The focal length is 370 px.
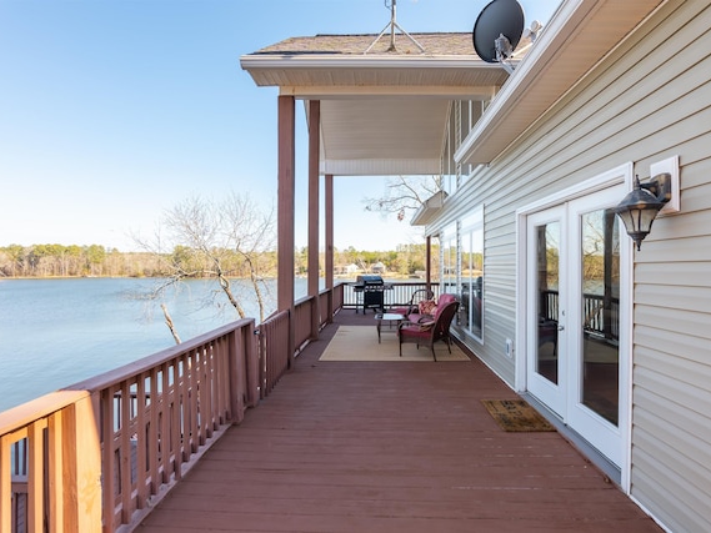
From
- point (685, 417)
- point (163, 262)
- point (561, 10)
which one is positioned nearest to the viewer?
point (685, 417)

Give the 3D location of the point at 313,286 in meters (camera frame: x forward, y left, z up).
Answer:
(7.04, 0.80, -0.38)

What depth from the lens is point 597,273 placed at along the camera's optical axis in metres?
2.64

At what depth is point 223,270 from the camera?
50.8 ft

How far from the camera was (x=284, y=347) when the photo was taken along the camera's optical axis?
4783 millimetres

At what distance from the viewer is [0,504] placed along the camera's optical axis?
1287 millimetres

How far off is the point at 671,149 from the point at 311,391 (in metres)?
3.71

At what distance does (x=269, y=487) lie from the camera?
7.61 ft

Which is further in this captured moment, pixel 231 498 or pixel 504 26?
pixel 504 26

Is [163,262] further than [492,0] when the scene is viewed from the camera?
Yes

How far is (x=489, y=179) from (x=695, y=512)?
4.22 metres

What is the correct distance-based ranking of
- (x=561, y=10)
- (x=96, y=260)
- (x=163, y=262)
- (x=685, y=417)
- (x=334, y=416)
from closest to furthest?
(x=685, y=417)
(x=561, y=10)
(x=334, y=416)
(x=163, y=262)
(x=96, y=260)

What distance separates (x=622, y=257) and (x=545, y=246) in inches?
52.5

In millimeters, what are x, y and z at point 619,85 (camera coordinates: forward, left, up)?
(2256, -1684, 1156)

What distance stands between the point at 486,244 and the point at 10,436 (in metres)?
5.08

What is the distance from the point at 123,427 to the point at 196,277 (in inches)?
554

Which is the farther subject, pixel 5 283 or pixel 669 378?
pixel 5 283

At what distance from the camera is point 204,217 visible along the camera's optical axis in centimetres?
1595

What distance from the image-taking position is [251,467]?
255 centimetres

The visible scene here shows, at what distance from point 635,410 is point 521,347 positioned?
6.13 feet

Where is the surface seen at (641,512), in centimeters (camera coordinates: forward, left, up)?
(198, -161, -138)

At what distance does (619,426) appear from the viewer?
2.35 m

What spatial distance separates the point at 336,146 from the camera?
9491 mm
